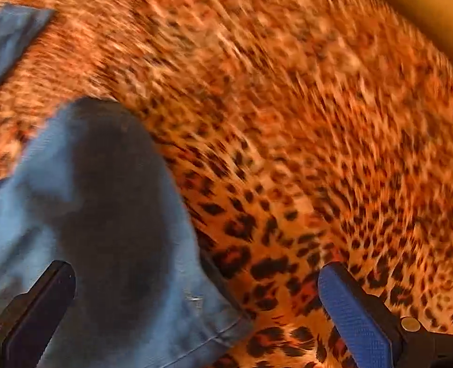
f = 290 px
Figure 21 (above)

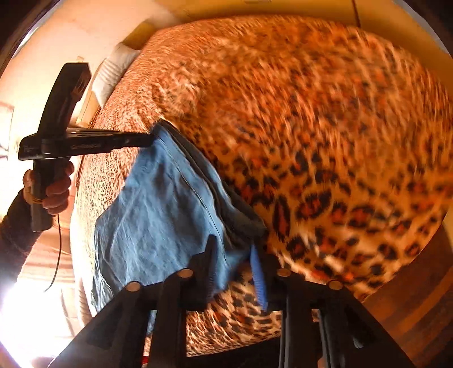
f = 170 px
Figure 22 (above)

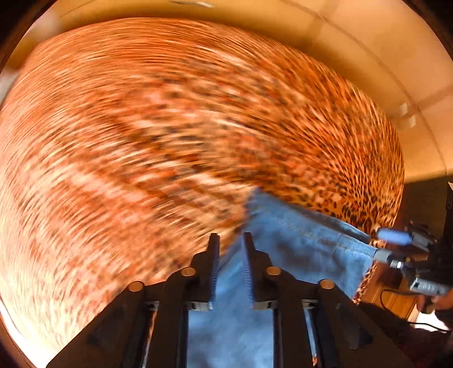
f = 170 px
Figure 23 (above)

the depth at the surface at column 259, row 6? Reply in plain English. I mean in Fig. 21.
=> The surface at column 259, row 6 is at a depth of 26.8 cm.
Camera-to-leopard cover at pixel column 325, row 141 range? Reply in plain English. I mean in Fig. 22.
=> Relative to the camera, the leopard cover at pixel column 325, row 141 sits at a depth of 12.6 cm.
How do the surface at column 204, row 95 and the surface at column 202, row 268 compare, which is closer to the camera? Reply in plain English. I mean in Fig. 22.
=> Comparing the surface at column 204, row 95 with the surface at column 202, row 268, the nearer to the camera is the surface at column 202, row 268.
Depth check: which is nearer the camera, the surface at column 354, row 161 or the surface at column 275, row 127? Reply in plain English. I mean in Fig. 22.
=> Checking the surface at column 354, row 161 against the surface at column 275, row 127, the one with less depth is the surface at column 354, row 161.
